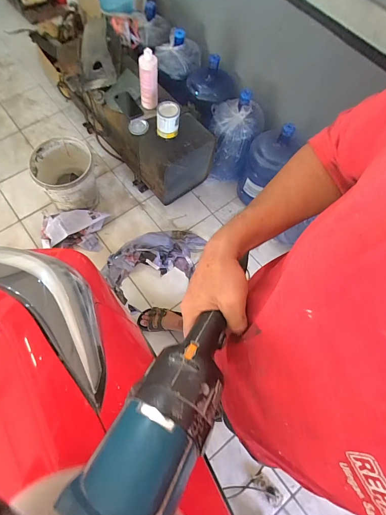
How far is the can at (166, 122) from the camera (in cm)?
132.9
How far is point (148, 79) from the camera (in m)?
1.31
